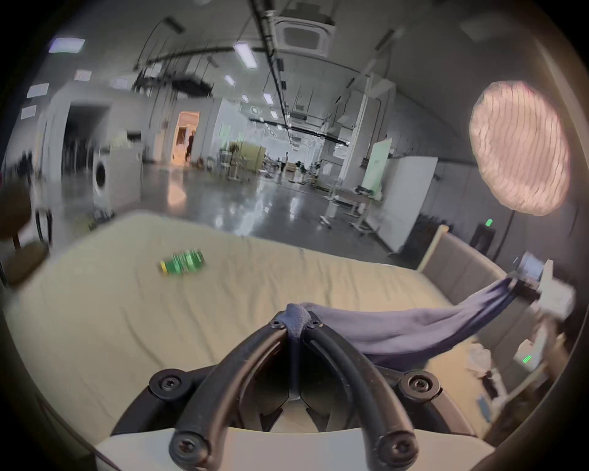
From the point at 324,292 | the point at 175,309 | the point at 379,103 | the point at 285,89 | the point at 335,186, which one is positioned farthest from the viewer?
the point at 285,89

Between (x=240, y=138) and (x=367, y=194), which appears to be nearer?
(x=367, y=194)

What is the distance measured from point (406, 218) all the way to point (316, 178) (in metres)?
4.672

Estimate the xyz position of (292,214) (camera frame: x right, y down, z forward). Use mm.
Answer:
(-41, -413, 3329)

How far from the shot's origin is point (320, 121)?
21.095 feet

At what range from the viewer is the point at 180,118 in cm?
489.4

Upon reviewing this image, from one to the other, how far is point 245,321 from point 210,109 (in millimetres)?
7521

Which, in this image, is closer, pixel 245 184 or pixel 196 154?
pixel 245 184

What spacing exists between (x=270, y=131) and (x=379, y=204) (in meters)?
5.270

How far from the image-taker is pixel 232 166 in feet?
17.172

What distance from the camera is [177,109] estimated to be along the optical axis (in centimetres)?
466.1

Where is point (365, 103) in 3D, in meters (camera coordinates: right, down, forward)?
(2.435, -4.591, 4.576)

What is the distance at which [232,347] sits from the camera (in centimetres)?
34.5

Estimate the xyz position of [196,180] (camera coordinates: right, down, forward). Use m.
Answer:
(-2.652, -1.507, 4.086)

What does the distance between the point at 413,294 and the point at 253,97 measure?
26.164ft

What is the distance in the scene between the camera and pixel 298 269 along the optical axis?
2.450 feet

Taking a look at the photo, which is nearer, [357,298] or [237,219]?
[357,298]

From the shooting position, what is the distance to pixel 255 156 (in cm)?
602.7

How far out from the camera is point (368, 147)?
515.4 cm

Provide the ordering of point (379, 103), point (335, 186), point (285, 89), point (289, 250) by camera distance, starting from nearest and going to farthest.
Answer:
point (289, 250)
point (335, 186)
point (379, 103)
point (285, 89)

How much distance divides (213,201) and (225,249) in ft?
8.432

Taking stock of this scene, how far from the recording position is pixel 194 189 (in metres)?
3.319

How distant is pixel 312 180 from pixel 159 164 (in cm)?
619.1
